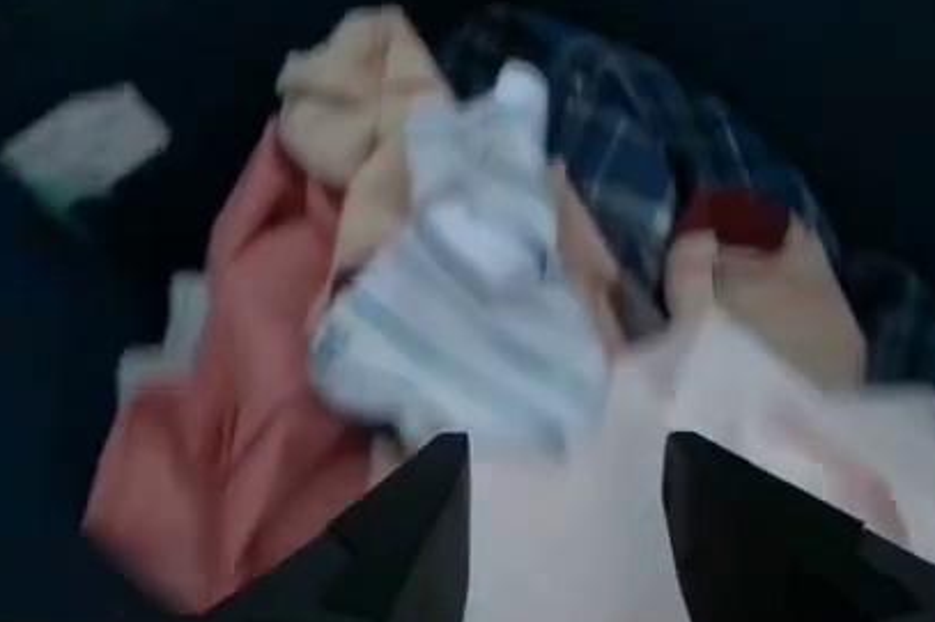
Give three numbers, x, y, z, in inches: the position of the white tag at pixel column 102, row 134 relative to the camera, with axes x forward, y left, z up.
(10.8, 5.8, 2.9)

